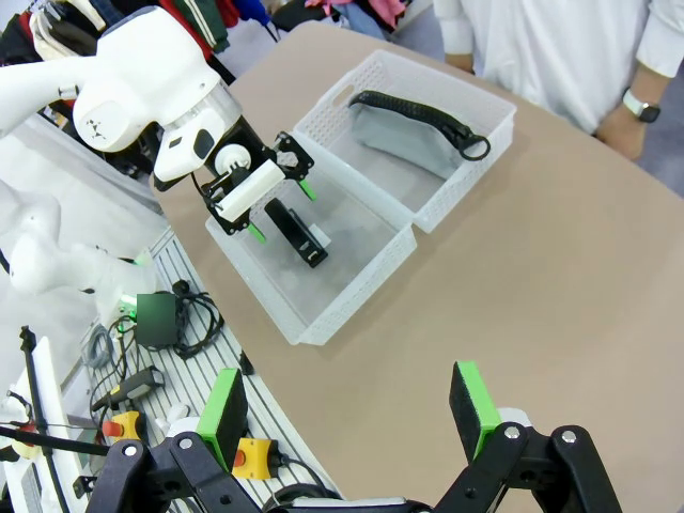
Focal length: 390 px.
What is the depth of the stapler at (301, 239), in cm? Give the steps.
True size ≈ 12.4 cm
Opposite edges: (270, 200), (320, 262)
Size in the image = √((320 - 270)² + (262 - 200)²) = 80 px
Depth = focal length × true size / size in the image = 390 × 12.4 / 80 = 60.5 cm
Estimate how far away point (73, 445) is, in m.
0.54
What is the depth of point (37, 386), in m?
0.84
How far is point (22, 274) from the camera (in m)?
0.60
